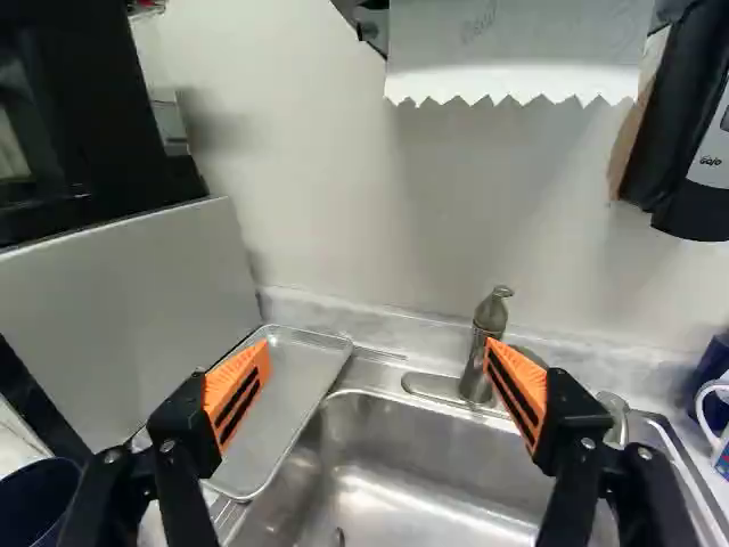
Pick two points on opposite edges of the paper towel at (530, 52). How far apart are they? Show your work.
Actual size: about 19.3 cm
Edges: (390, 52), (641, 52)
Size in pixels = 641 - 390 = 251 px
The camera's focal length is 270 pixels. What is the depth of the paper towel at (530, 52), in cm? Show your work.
Distance = focal length * actual size / size in pixels = 270 * 19.3 / 251 = 20.8 cm
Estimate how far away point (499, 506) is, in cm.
47.2
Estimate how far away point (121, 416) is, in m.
0.373
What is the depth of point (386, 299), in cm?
58.2
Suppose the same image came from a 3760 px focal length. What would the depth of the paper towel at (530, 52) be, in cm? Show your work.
Distance = focal length * actual size / size in pixels = 3760 * 19.3 / 251 = 289.1 cm
